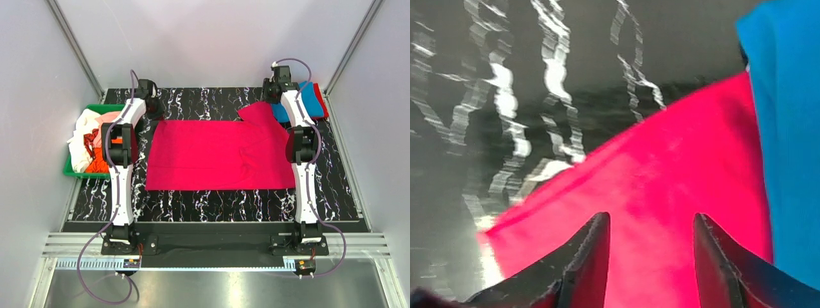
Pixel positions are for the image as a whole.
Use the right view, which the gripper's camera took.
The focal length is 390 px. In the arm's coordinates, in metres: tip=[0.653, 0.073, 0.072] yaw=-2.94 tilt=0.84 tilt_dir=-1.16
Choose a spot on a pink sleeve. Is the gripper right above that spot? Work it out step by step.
Pink sleeve: at (661, 176)
Spot straight below the gripper: (674, 201)
Error right in the picture ~ -0.006 m
Error up in the picture ~ 0.014 m
Picture right, in the arm's axes = (cos(yaw), sin(yaw)) = (cos(-2.94), sin(-2.94)) = (-0.980, -0.200)
Picture up, in the arm's axes = (-sin(yaw), cos(yaw)) = (0.200, -0.980)
Move = error right * picture right + error up * picture up = -0.006 * (-0.980, -0.200) + 0.014 * (0.200, -0.980) = (0.009, -0.013) m
New position = tip + move = (0.653, 0.073) + (0.009, -0.013) = (0.662, 0.060) m
Distance to move = sqrt(0.009**2 + (-0.013)**2) = 0.016 m
Lined up (within 0.02 m)? 0.016 < 0.02, so yes
